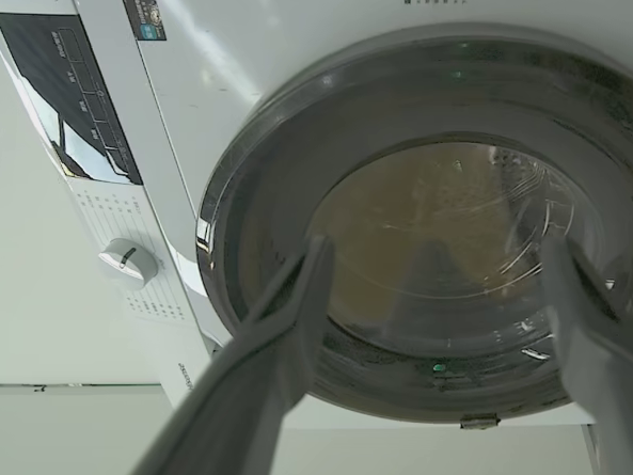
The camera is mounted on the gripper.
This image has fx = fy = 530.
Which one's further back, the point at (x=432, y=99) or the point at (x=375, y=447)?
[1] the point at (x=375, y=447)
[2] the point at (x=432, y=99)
[1]

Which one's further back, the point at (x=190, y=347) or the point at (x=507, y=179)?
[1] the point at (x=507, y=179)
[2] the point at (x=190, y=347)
[2]

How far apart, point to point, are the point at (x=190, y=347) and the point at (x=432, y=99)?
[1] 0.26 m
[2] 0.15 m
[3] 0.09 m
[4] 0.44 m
[4]

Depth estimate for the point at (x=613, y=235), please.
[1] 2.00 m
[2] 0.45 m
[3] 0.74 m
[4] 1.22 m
[2]

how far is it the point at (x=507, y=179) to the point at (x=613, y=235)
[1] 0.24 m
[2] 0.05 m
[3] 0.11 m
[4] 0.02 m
[3]

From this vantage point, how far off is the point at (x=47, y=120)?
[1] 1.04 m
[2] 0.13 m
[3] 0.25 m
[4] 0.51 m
[4]

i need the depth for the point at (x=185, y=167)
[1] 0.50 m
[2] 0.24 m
[1]

